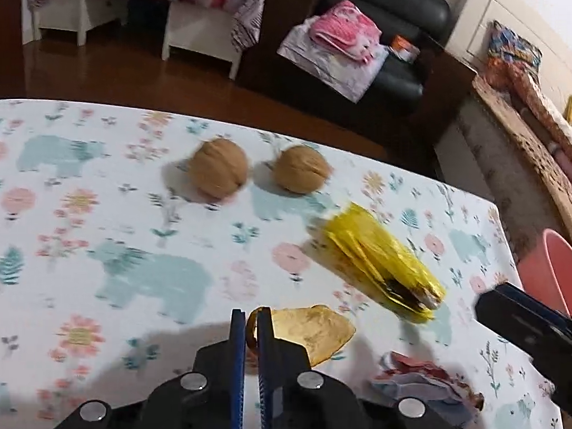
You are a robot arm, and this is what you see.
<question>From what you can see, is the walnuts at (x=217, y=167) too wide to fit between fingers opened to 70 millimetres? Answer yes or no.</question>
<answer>No</answer>
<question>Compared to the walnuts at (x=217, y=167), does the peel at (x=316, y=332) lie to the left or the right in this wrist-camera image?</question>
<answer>right</answer>
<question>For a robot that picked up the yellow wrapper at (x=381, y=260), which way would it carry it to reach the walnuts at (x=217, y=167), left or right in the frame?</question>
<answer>left</answer>
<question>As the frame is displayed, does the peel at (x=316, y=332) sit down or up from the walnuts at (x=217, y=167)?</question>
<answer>down</answer>
